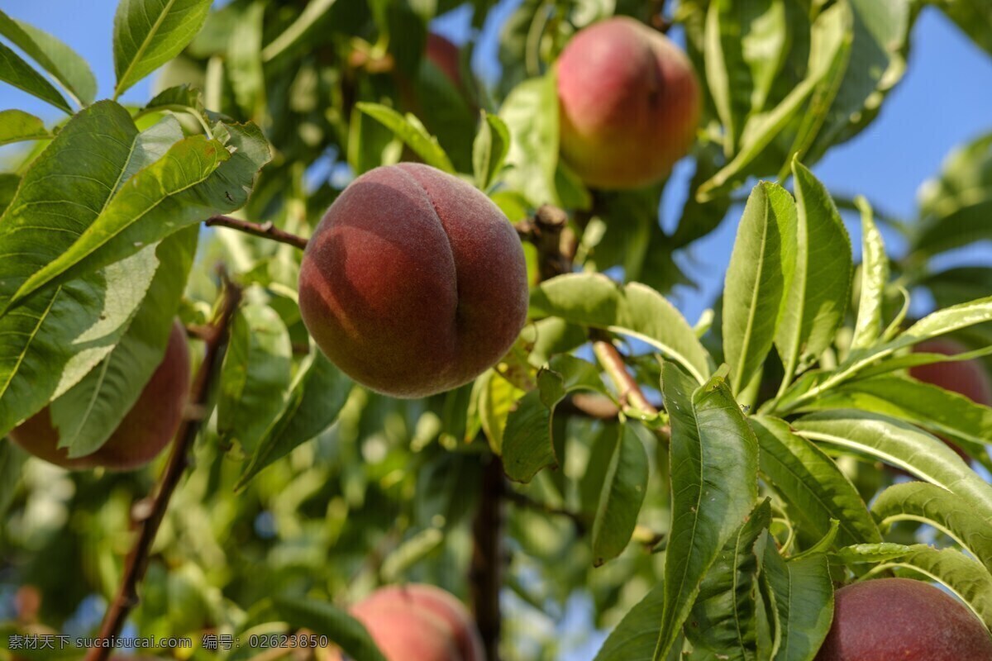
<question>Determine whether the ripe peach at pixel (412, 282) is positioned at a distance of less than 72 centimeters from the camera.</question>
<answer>Yes.</answer>
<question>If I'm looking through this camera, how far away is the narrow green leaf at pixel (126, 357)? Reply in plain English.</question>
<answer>The camera sees the narrow green leaf at pixel (126, 357) at a depth of 50.2 centimeters.</answer>
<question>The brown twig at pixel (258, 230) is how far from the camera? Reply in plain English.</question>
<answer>The depth of the brown twig at pixel (258, 230) is 47.0 centimeters.</answer>
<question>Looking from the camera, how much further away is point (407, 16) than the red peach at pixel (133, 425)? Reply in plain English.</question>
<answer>Along the depth axis, point (407, 16) lies beyond the red peach at pixel (133, 425) by 16.2 centimeters.</answer>
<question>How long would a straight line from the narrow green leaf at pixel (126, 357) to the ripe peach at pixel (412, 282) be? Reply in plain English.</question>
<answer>The Euclidean distance from the narrow green leaf at pixel (126, 357) to the ripe peach at pixel (412, 282) measures 11.3 centimeters.</answer>
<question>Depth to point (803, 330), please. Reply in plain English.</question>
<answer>The camera is separated from point (803, 330) by 48.6 centimeters.</answer>
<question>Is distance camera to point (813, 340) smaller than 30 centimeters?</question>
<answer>No.</answer>
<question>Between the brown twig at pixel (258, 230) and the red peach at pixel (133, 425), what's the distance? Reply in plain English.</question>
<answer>The brown twig at pixel (258, 230) and the red peach at pixel (133, 425) are 11.9 centimeters apart.</answer>
